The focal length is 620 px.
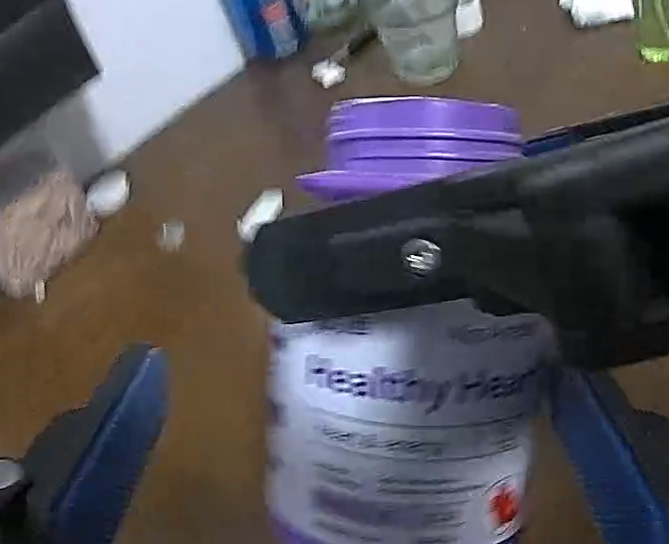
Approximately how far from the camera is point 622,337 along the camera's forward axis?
0.057m

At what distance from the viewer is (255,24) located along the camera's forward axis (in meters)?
0.573

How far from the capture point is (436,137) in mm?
114

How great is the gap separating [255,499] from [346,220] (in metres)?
0.224

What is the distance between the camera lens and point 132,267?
0.436 metres

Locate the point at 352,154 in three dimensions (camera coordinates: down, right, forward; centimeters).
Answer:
(-2.3, 0.3, 11.9)

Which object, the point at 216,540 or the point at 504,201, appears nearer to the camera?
the point at 504,201

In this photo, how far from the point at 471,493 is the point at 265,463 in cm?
20.3

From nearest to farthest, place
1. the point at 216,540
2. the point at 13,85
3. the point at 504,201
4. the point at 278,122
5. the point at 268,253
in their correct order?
the point at 504,201
the point at 268,253
the point at 216,540
the point at 13,85
the point at 278,122

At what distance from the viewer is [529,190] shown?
0.196ft

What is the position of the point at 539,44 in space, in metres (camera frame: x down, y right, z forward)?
(-0.193, 0.177, 0.487)

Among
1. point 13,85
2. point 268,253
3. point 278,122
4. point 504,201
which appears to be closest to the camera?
point 504,201

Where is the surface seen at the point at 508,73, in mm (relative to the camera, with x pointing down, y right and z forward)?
(-159, 142, 470)

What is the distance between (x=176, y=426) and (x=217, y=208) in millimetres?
185

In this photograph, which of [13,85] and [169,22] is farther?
[169,22]

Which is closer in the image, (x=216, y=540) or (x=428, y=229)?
(x=428, y=229)

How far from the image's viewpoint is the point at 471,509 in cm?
11.1

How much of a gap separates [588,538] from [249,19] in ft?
1.753

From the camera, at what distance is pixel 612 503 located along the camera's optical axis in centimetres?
8.9

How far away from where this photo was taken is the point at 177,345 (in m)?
0.370

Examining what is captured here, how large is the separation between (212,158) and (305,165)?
9.6cm

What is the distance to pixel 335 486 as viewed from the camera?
0.115 meters

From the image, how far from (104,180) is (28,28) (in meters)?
0.200
